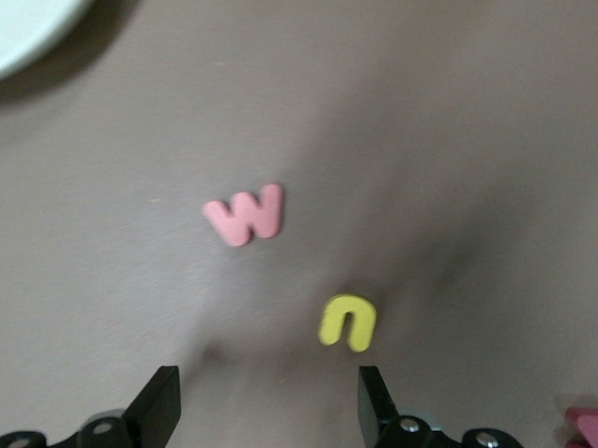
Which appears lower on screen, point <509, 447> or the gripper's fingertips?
Point <509, 447>
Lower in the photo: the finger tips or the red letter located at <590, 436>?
The red letter located at <590, 436>
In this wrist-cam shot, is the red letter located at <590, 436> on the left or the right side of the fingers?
Right
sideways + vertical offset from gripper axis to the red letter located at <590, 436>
15.0cm to the right / 3.5cm down
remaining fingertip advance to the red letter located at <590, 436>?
Approx. 1.6cm
